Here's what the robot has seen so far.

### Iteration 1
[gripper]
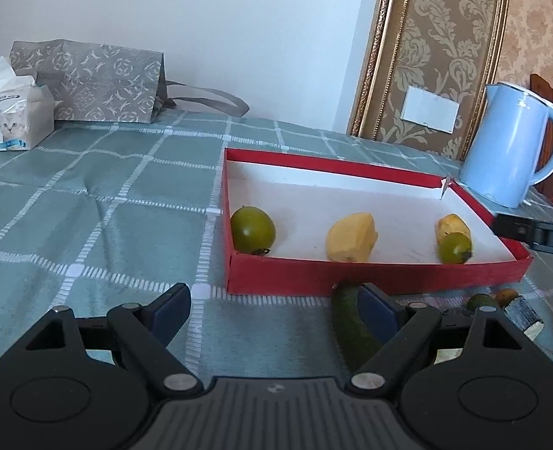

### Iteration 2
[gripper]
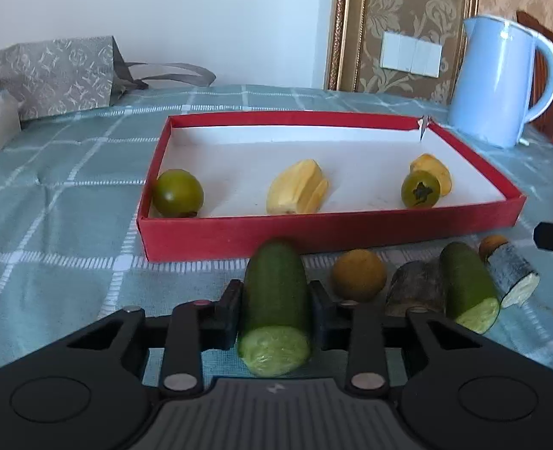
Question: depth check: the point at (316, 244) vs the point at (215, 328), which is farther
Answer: point at (316, 244)

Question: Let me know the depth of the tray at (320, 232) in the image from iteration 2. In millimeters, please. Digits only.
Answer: 193

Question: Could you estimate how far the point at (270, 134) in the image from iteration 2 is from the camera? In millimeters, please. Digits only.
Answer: 340

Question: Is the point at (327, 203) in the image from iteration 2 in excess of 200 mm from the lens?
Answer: yes

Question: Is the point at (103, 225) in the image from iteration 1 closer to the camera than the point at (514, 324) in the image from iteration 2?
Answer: no

